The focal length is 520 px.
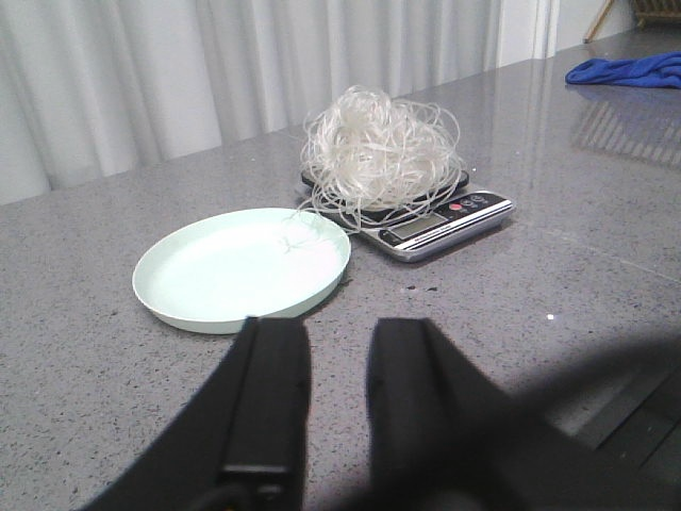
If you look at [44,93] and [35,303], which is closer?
[35,303]

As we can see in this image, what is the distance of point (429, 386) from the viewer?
0.288 feet

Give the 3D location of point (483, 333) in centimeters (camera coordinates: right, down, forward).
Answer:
(10.0, 7.2, 36.8)

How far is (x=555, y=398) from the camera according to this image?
314mm

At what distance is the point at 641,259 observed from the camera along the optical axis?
17.17 inches

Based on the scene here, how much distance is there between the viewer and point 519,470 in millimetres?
65

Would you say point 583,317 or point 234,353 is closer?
point 234,353

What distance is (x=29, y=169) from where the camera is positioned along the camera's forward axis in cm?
68.1

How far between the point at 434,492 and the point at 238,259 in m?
0.429

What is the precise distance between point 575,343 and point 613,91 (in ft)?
2.245

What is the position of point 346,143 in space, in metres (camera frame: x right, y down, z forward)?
(0.005, -0.086, 0.506)

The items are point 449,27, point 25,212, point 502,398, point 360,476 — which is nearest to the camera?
point 502,398

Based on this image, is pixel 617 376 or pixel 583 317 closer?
pixel 617 376

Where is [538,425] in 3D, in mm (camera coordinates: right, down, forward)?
(29, 28, 76)

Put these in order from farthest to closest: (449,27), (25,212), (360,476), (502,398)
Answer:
(449,27), (25,212), (360,476), (502,398)

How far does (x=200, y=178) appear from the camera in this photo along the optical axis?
0.698 metres

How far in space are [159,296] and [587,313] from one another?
0.333 m

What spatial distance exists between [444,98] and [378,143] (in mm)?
504

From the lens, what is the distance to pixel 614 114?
775 mm

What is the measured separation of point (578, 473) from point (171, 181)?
68.7cm

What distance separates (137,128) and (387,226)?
468mm

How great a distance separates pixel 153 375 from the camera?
1.180 ft

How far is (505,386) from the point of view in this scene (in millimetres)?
323
